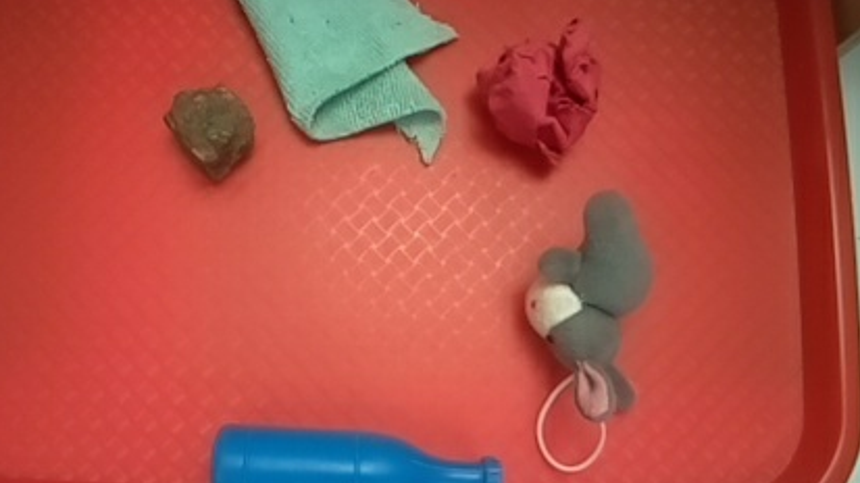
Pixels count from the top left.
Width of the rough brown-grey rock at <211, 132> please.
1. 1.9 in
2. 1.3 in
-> 2. 1.3 in
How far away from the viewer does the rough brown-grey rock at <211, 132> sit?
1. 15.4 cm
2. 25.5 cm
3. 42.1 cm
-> 2. 25.5 cm
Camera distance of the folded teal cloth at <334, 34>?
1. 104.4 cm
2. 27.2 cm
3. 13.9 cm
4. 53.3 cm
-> 2. 27.2 cm
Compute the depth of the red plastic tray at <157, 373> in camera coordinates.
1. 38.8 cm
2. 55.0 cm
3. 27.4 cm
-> 3. 27.4 cm
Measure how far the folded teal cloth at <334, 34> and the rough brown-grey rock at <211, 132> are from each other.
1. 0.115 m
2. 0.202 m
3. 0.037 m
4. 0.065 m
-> 4. 0.065 m
